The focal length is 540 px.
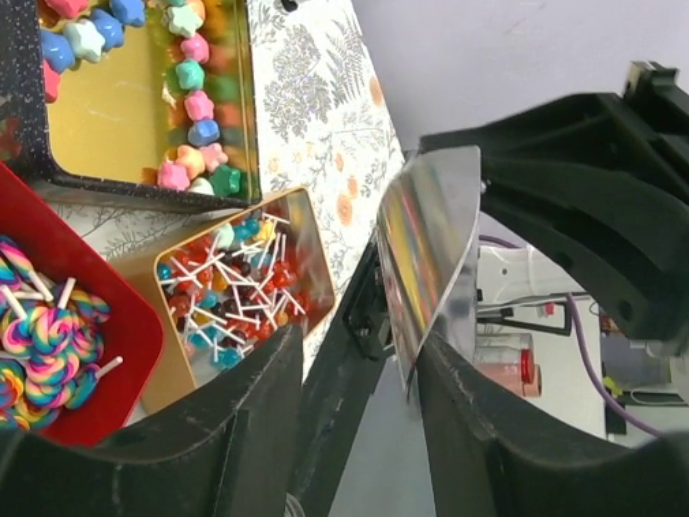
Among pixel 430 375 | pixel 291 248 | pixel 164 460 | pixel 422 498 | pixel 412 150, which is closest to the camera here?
pixel 164 460

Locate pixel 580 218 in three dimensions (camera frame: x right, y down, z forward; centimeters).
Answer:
(9.2, -1.5, 20.5)

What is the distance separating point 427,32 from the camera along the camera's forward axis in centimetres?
74.0

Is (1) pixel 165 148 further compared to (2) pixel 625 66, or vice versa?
(2) pixel 625 66

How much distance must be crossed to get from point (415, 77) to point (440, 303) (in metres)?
0.703

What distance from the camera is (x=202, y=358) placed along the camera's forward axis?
39.3 cm

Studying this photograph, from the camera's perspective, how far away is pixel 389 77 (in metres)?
0.797

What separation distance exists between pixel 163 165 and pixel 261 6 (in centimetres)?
23.7

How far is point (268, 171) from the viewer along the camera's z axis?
49.9 cm

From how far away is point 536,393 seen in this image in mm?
958

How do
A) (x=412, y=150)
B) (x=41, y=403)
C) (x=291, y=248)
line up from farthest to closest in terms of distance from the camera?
(x=412, y=150)
(x=291, y=248)
(x=41, y=403)

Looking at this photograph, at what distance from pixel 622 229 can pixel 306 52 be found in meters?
0.472

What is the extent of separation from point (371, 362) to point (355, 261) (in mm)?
125

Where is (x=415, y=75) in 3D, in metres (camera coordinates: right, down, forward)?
(0.104, -0.267, 0.785)

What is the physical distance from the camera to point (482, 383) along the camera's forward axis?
0.098m

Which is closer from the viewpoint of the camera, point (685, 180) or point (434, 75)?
point (685, 180)

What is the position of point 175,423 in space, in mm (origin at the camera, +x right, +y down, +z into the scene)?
(-25, 25, 79)

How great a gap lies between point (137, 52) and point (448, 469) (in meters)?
0.361

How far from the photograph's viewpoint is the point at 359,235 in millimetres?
657

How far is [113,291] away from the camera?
28.0 cm

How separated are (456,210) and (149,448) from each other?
12.4cm

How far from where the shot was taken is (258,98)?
497mm

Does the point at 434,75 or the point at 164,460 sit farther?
the point at 434,75
